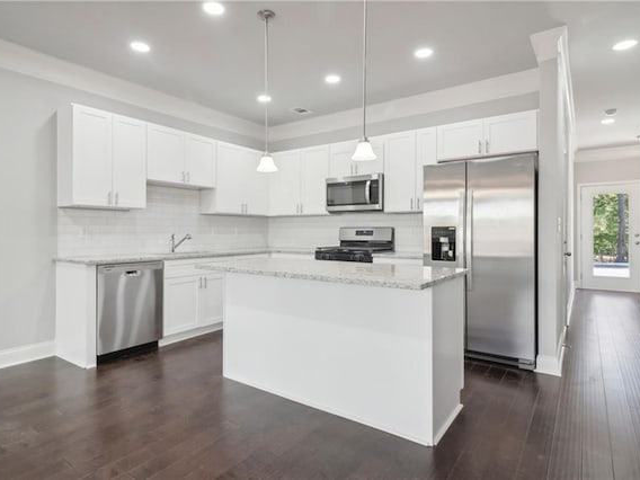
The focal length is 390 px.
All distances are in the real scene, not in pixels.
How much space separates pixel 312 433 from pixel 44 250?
300 cm

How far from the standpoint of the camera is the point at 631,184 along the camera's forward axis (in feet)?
24.6

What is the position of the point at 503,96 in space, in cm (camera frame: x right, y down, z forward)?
(189, -148, 412)

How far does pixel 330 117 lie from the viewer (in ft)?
17.5

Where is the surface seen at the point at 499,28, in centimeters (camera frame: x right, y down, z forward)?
(140, -165, 311)

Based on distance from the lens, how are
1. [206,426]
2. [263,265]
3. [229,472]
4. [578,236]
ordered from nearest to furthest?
[229,472] < [206,426] < [263,265] < [578,236]

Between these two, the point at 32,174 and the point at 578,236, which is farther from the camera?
the point at 578,236

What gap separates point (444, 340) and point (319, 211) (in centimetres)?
311

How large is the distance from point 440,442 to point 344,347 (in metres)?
0.72

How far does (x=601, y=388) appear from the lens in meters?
2.98

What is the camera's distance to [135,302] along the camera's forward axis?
367cm

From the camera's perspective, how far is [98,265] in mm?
3368

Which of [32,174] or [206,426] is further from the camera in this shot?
[32,174]

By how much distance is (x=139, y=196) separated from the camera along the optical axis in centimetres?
396

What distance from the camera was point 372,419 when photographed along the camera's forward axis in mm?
2339

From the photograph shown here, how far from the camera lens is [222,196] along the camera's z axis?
194 inches

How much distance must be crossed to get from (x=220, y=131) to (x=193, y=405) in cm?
370

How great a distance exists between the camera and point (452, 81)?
4.19 meters

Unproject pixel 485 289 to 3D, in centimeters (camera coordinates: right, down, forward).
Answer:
(145, 43, 351)

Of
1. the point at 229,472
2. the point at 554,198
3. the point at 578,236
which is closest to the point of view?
the point at 229,472

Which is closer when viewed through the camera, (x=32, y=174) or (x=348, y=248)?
(x=32, y=174)

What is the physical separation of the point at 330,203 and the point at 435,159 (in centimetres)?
139

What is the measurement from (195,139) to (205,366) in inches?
102
